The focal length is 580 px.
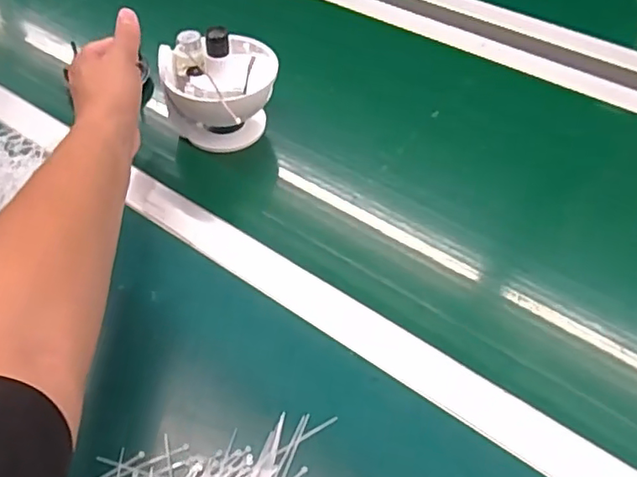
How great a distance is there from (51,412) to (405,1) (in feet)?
2.442

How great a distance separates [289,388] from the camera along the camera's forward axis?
17.82 inches

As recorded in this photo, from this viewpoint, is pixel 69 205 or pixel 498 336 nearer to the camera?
pixel 69 205

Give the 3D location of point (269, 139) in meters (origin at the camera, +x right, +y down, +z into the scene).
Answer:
(-0.057, -0.110, 0.648)

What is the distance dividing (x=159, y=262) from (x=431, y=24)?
1.658ft

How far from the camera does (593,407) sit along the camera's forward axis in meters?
0.453

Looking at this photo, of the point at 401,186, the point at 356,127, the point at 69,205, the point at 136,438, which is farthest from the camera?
the point at 356,127

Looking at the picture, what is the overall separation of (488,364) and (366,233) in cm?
16.2

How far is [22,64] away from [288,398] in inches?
37.75

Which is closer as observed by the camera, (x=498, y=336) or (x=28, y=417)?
(x=28, y=417)

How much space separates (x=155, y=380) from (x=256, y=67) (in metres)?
0.331

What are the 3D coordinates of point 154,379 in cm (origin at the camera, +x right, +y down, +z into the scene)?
(-13.7, 11.7, 46.1)

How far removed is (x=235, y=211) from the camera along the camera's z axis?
583mm

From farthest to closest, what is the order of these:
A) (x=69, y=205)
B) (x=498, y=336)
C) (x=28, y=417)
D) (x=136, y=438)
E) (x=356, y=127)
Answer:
(x=356, y=127) > (x=498, y=336) > (x=136, y=438) > (x=69, y=205) > (x=28, y=417)

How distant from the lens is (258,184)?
1.984 ft

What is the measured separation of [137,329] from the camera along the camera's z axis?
48.8 centimetres

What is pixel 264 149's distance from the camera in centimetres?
63.8

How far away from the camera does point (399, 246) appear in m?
0.546

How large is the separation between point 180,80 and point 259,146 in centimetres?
10.9

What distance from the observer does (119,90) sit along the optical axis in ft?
1.583

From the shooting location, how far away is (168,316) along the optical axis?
19.68 inches

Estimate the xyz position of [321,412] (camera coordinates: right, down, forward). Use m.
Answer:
(0.000, 0.134, 0.440)

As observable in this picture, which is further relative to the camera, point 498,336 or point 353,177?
point 353,177
